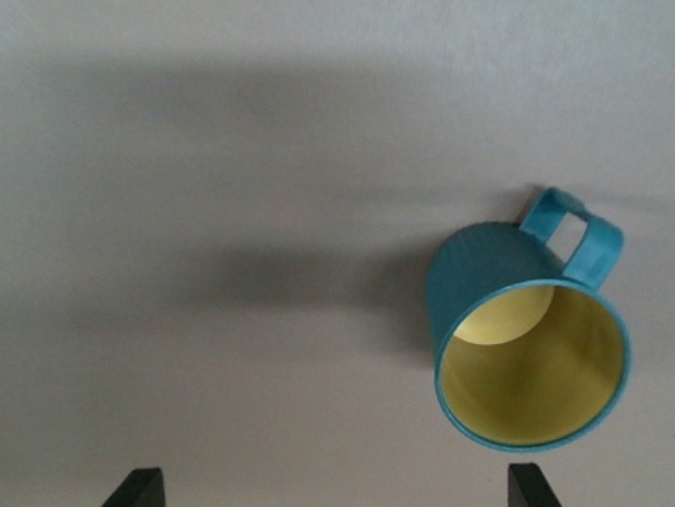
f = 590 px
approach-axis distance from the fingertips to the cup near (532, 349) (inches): 6.1
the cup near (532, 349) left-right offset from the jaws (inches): right 3.8
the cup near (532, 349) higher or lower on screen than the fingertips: higher
